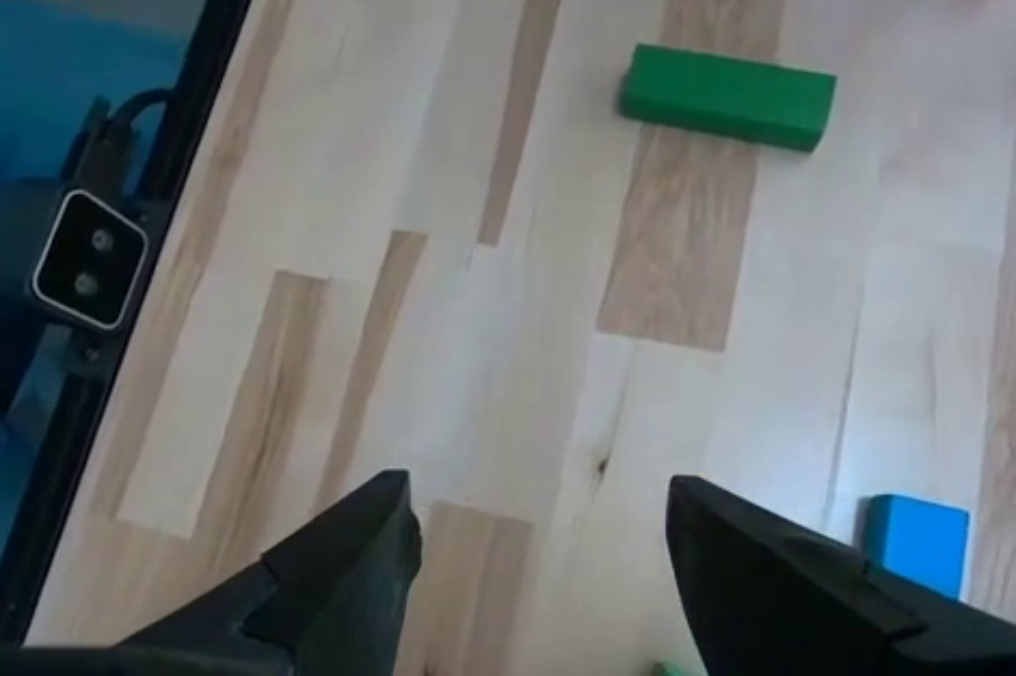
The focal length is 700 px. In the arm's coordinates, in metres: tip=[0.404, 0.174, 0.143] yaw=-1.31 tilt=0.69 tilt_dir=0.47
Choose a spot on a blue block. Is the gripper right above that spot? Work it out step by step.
Blue block: at (915, 530)
Spot straight below the gripper: (576, 558)
Offset right in the picture ≈ 0.104 m
Offset up in the picture ≈ 0.006 m
Picture right, in the arm's axes = (cos(yaw), sin(yaw)) = (cos(-1.31), sin(-1.31)) = (0.258, -0.966)
Picture up, in the arm's axes = (-sin(yaw), cos(yaw)) = (0.966, 0.258)
Move = offset right × picture right + offset up × picture up = 0.104 × (0.258, -0.966) + 0.006 × (0.966, 0.258) = (0.033, -0.099) m
Target = tip + move = (0.404, 0.174) + (0.033, -0.099) = (0.437, 0.075) m
Distance to move = √(0.033² + (-0.099)²) = 0.104 m
Lined up (within 0.02 m)? 0.104 ≥ 0.02, so no
